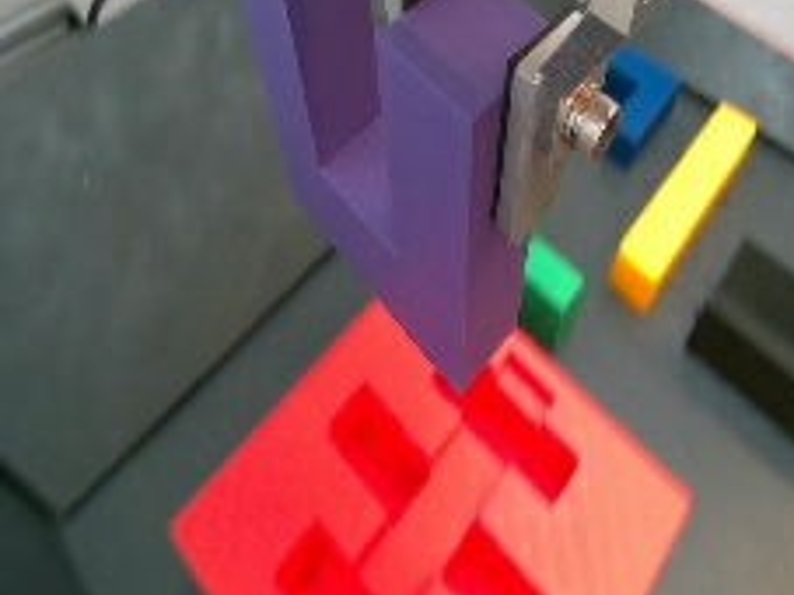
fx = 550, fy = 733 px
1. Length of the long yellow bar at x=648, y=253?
about 20.5 cm
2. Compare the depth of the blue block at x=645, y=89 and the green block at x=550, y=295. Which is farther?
the blue block
